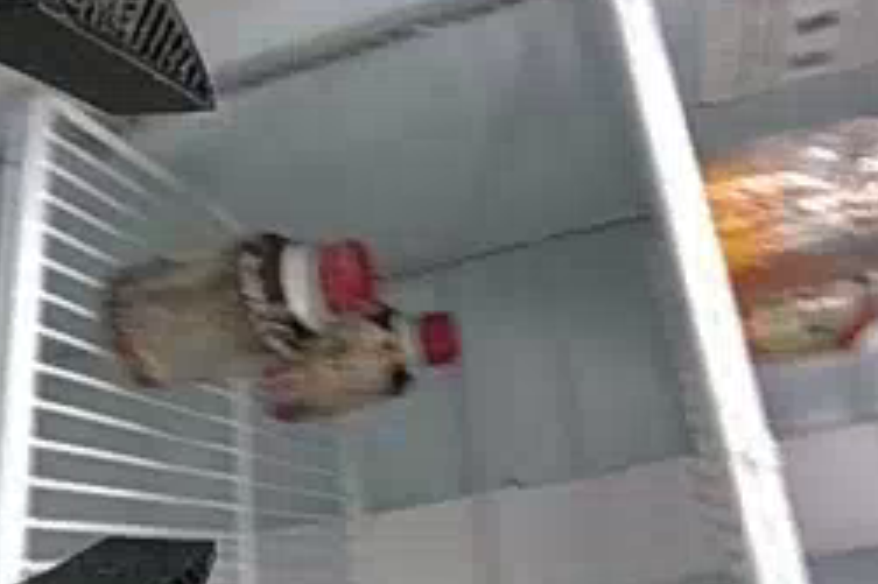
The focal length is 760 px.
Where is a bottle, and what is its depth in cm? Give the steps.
Pixel: (222, 312)
Endpoints: (112, 341), (373, 276)
Size in the image = √((373 - 112)² + (341 - 276)²) = 269 px
Actual size ≈ 12.9 cm
Depth = focal length × actual size / size in the image = 760 × 12.9 / 269 = 36.4 cm
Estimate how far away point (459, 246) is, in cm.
62.0
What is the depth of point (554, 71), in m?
0.42
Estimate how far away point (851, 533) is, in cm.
51.9
